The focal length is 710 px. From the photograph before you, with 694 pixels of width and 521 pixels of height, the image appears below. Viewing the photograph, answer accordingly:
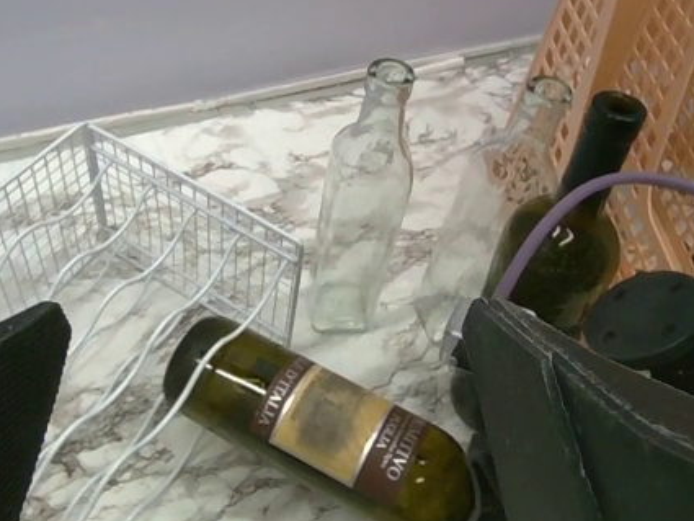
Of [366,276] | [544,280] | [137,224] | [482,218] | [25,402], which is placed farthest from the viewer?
[137,224]

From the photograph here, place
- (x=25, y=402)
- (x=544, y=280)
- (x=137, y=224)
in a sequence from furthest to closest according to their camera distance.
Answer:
1. (x=137, y=224)
2. (x=544, y=280)
3. (x=25, y=402)

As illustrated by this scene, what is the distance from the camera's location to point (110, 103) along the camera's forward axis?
734 mm

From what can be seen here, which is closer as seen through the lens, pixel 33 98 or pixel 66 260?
pixel 66 260

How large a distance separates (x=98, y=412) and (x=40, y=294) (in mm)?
130

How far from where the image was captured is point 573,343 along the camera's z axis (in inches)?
4.68

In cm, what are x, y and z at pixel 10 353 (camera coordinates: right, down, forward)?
(-5.7, 1.6, 11.8)

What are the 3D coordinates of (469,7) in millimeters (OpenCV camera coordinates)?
(150, -313, 870)

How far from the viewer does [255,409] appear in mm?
449

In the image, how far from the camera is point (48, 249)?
2.051ft

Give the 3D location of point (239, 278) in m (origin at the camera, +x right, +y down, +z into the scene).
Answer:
(-0.098, 0.016, 0.638)

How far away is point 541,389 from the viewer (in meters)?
0.11

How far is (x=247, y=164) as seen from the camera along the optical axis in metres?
0.73

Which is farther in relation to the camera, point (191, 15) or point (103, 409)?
point (191, 15)

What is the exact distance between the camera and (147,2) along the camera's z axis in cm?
66.4

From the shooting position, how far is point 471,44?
92.4 cm

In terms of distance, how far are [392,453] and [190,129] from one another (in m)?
0.45

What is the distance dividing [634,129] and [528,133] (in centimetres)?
8.9

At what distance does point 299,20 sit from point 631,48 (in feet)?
1.11

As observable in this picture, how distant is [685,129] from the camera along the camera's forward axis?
2.335ft

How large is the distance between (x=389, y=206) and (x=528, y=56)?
0.53m

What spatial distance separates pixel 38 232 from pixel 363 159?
1.116ft

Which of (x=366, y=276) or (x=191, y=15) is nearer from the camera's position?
(x=366, y=276)
